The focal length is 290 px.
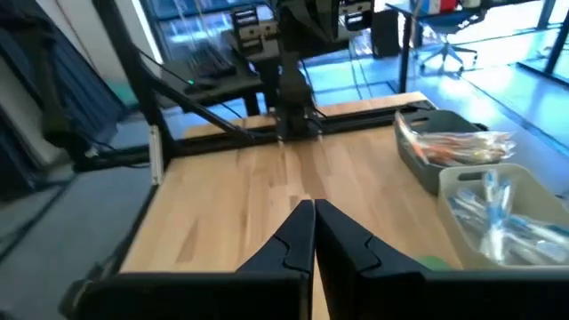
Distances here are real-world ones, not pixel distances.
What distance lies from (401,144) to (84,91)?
3066mm

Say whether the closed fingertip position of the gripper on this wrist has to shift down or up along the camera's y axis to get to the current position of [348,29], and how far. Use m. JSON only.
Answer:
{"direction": "up", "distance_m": 0.189}

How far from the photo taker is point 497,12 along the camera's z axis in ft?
11.454

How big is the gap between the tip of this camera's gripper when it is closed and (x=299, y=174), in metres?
0.562

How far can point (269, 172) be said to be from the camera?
693 mm

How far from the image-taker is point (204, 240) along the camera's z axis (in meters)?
0.545

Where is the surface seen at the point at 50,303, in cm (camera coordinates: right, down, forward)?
(-120.7, 72.4, 143.0)

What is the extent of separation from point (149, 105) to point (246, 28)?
46.6 cm

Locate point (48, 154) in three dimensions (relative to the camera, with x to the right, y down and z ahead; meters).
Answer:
(-2.169, -0.047, 2.547)

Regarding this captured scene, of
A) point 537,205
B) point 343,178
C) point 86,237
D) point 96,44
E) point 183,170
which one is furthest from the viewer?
point 96,44

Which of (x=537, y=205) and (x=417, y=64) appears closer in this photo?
(x=537, y=205)

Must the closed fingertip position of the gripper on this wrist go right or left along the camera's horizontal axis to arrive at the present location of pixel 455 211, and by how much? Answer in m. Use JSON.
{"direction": "right", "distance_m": 0.272}

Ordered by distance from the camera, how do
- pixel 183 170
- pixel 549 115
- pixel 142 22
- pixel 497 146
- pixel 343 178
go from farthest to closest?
pixel 142 22 > pixel 549 115 > pixel 183 170 > pixel 343 178 > pixel 497 146

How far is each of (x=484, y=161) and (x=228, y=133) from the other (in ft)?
1.892

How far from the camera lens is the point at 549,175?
1.702 meters

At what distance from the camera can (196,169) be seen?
745 millimetres

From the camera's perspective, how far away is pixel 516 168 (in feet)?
1.564

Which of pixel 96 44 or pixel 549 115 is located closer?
pixel 549 115

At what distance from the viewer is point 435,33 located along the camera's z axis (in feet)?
10.833

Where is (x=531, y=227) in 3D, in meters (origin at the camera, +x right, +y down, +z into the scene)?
(0.339, 0.095, 0.401)

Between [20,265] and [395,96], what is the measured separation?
221.3 cm

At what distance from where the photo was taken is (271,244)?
0.070m

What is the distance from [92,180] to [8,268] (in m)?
0.814

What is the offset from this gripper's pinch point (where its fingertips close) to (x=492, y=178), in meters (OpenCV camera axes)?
(0.320, 0.012, 0.358)

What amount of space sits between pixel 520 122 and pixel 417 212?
2279mm

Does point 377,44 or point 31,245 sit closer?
point 31,245

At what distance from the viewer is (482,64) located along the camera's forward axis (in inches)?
121.89
